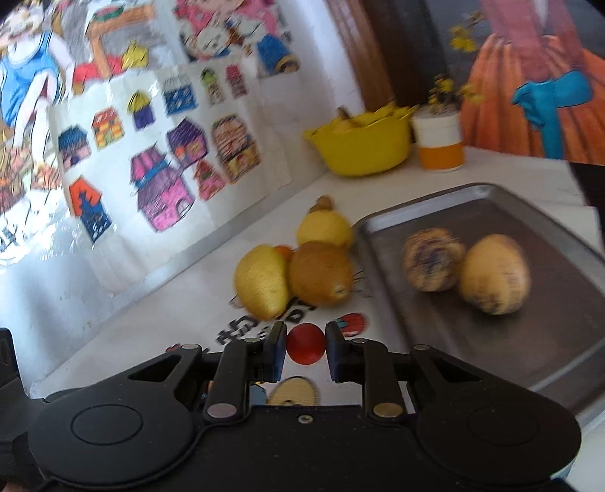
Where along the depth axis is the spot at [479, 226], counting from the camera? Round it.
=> I'd estimate 25 centimeters.
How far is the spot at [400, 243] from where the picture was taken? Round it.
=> Roughly 28 centimeters from the viewpoint.
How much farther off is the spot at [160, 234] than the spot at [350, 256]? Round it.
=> By about 5 centimeters.
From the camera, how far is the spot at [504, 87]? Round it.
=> Estimated at 47 centimeters.
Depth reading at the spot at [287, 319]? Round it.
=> I'd estimate 24 centimeters.
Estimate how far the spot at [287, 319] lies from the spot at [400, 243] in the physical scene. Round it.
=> It comes to 14 centimeters.
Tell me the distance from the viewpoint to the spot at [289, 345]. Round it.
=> It's 12 centimeters away.
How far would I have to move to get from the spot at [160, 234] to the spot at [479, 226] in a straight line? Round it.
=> I'd say 38 centimeters.
